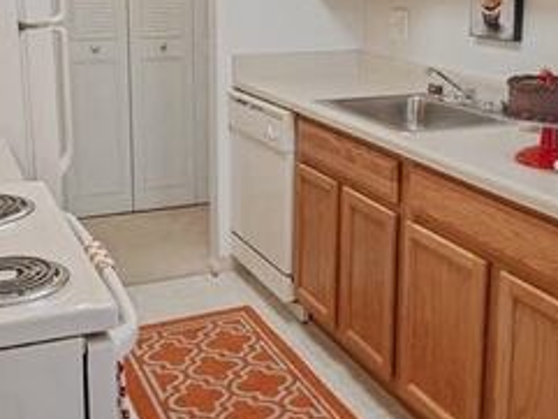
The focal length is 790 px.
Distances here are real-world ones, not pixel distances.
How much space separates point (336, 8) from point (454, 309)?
185 centimetres

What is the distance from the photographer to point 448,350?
2196 mm

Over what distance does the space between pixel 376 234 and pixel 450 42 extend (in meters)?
1.00

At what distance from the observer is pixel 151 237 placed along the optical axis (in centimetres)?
416

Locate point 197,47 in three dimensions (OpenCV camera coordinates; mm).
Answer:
(-460, -925, 4419)

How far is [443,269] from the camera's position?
2.17 metres

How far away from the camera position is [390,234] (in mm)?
2426

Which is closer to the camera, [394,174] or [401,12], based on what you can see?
[394,174]

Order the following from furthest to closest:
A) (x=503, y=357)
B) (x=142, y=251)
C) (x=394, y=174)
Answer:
(x=142, y=251), (x=394, y=174), (x=503, y=357)

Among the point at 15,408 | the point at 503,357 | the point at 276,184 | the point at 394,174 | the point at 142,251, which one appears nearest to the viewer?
the point at 15,408

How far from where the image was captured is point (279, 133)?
305 cm

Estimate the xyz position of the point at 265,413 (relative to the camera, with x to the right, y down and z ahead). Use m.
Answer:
(-0.04, 0.62, 2.57)

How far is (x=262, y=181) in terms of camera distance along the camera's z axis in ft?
10.8

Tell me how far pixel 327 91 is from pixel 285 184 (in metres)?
0.41

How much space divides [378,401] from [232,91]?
1.49 metres

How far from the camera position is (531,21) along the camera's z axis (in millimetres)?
2651

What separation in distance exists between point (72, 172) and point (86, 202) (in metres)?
0.19

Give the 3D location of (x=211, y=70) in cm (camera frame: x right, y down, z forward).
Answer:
(-30, -63, 350)

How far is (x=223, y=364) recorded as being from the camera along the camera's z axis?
2.87m

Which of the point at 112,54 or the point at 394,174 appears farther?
the point at 112,54

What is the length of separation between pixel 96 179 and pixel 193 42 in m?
0.93

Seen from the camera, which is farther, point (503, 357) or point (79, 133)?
point (79, 133)

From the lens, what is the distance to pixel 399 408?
257 cm
